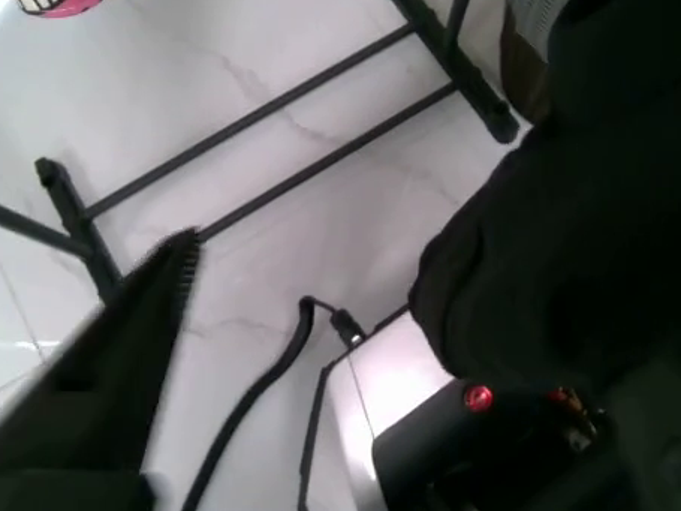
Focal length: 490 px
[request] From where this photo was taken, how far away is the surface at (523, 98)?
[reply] 80 centimeters
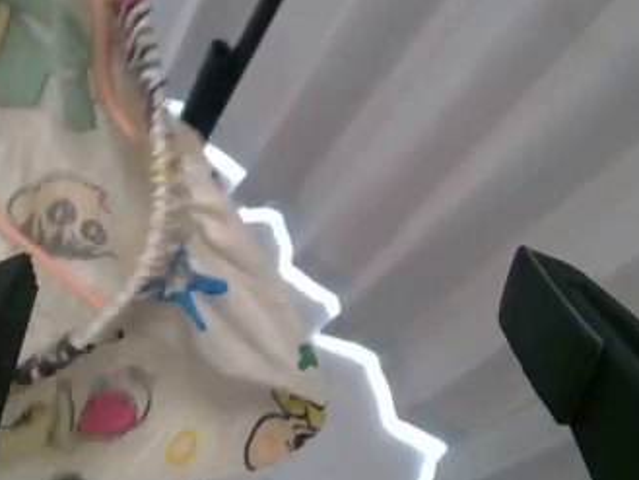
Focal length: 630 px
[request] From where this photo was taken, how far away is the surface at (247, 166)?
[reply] 139 centimeters
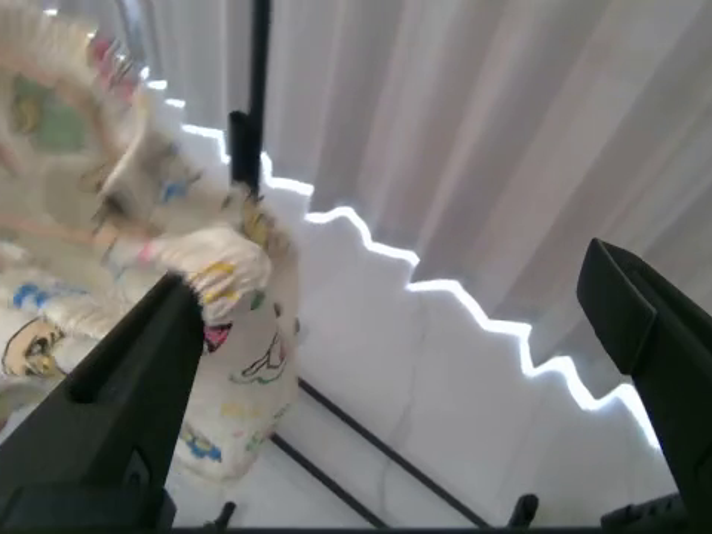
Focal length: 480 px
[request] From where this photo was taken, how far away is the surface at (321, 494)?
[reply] 102 centimeters
